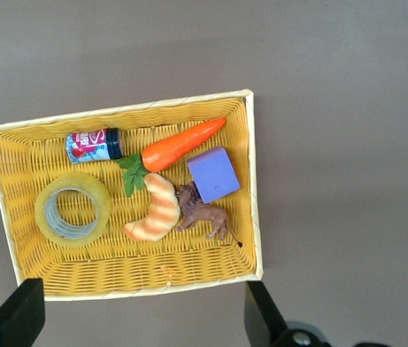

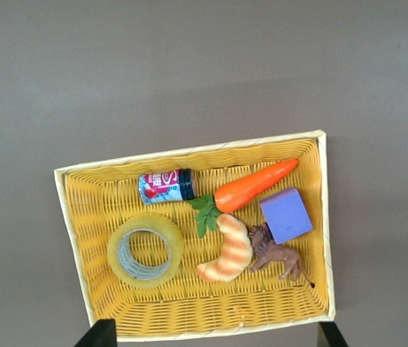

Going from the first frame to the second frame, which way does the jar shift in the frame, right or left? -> Right.
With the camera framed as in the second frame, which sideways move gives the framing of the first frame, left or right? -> Right.
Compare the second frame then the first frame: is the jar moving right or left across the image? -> Left.
